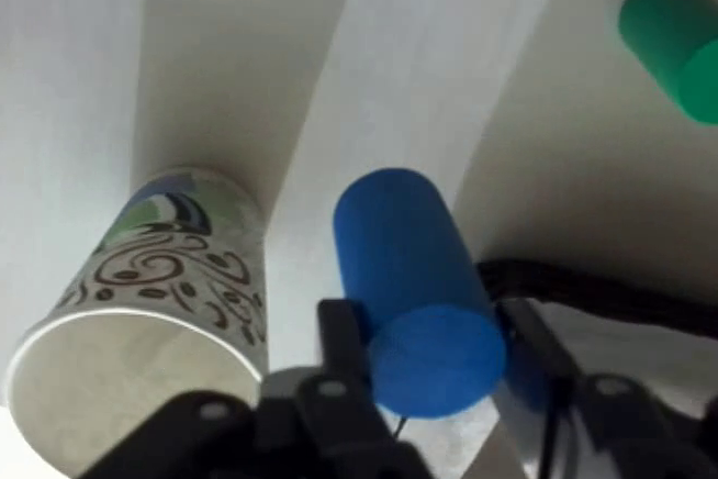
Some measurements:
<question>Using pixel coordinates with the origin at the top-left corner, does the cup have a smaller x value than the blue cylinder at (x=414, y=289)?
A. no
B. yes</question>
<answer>B</answer>
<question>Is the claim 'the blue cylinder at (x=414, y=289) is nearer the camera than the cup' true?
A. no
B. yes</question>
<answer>B</answer>
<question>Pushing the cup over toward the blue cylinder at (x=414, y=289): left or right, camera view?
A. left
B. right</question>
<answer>B</answer>
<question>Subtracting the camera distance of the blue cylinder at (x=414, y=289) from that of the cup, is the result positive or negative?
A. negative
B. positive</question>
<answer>B</answer>
